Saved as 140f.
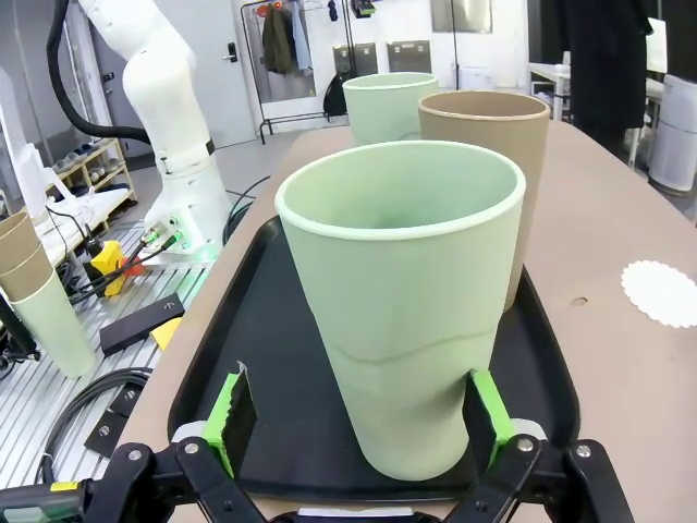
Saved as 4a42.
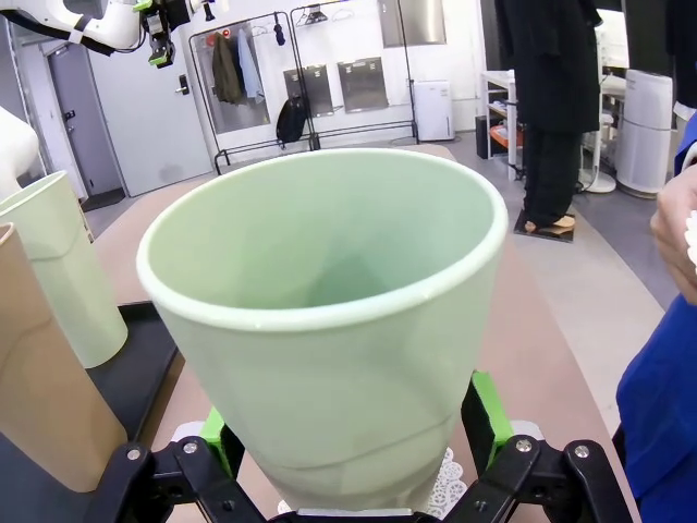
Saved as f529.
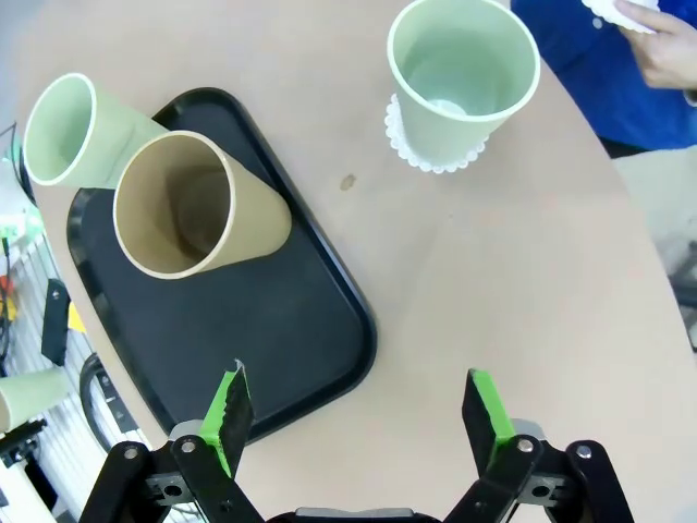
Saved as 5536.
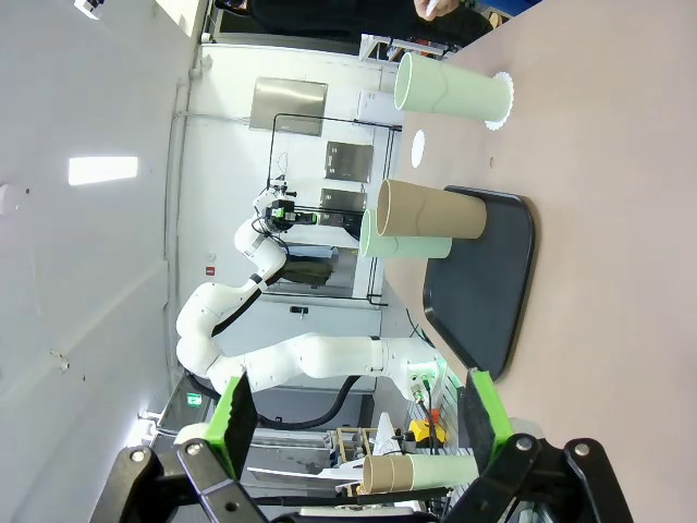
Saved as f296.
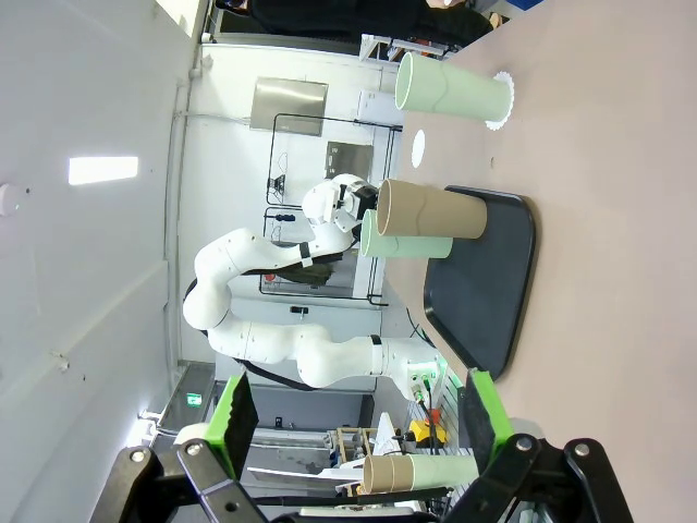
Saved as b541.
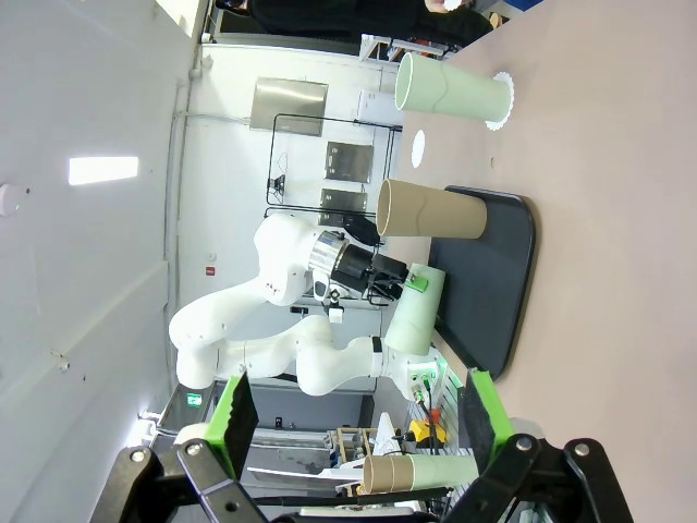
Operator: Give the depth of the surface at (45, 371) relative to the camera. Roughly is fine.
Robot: 1846 millimetres
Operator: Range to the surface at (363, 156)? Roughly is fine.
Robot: 4199 millimetres
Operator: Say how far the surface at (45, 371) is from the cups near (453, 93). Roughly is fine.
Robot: 2569 millimetres
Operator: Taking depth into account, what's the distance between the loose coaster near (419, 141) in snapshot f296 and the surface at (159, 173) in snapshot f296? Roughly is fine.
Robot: 3430 millimetres
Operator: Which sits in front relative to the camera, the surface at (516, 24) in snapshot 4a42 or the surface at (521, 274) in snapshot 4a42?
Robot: The surface at (521, 274) in snapshot 4a42
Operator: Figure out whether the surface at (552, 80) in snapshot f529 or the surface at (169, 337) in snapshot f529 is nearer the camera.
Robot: The surface at (552, 80) in snapshot f529
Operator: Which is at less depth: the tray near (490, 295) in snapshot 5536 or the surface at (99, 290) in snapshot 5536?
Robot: The tray near (490, 295) in snapshot 5536
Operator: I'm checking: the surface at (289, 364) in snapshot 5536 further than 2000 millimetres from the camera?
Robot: No
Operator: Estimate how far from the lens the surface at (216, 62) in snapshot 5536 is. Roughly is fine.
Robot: 3758 millimetres
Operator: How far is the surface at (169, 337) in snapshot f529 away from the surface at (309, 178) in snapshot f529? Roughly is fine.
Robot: 220 millimetres
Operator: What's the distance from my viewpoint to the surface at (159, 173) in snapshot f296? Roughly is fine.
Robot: 3568 millimetres
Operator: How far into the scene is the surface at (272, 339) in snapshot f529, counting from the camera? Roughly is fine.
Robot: 367 millimetres
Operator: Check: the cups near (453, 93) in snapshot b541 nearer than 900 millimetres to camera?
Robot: Yes
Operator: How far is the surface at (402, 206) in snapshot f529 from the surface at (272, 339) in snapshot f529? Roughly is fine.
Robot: 173 millimetres
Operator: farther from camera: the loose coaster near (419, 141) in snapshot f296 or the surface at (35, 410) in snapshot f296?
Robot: The surface at (35, 410) in snapshot f296
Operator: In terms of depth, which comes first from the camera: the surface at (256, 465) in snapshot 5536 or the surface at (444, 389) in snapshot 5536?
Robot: The surface at (444, 389) in snapshot 5536
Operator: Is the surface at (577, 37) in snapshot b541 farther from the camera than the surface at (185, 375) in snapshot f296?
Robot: No
